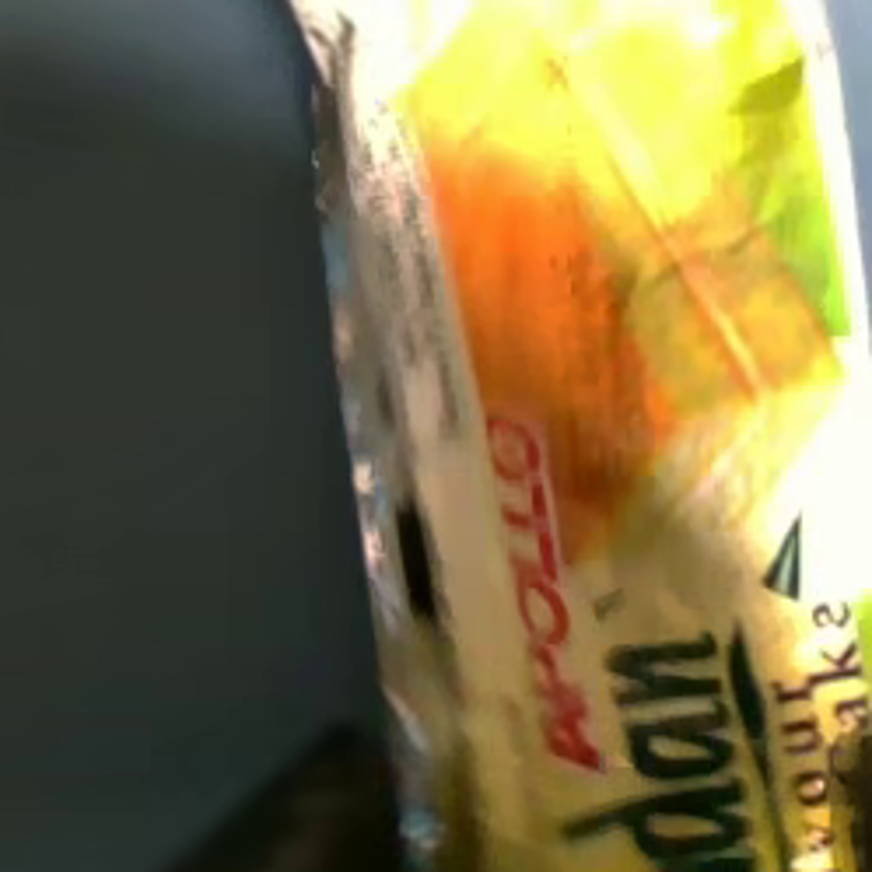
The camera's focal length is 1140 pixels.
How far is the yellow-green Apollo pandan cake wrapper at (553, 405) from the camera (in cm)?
9.3
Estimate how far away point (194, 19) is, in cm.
10.4
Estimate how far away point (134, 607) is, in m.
0.10
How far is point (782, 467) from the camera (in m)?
0.09
